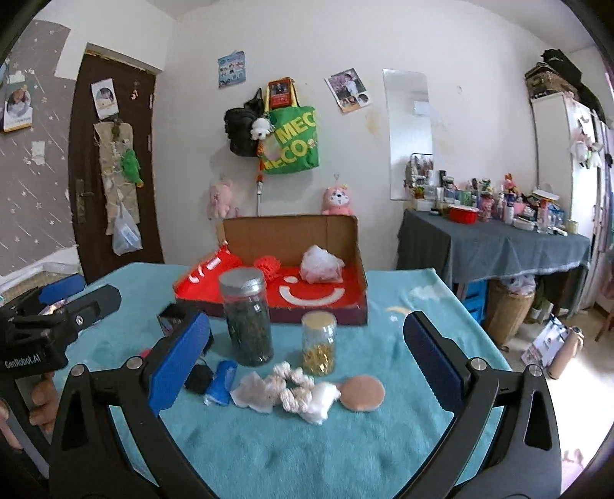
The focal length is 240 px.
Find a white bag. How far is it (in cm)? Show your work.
Position in the image: (321, 265)
Endpoints: (301, 262), (342, 268)
Apparent span = √((342 - 301)² + (268 - 262)²) = 41 px
True span ≈ 9.6 cm
Depth = focal length × true span / apparent span = 240 × 9.6 / 41 = 56.2 cm
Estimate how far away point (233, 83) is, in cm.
130.5
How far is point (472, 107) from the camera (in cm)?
110.7
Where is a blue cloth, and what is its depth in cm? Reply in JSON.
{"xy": [221, 382], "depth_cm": 23.8}
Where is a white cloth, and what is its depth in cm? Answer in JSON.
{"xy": [253, 394], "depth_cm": 22.9}
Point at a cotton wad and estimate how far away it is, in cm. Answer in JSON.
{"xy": [321, 399], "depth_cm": 21.0}
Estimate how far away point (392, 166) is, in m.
1.333
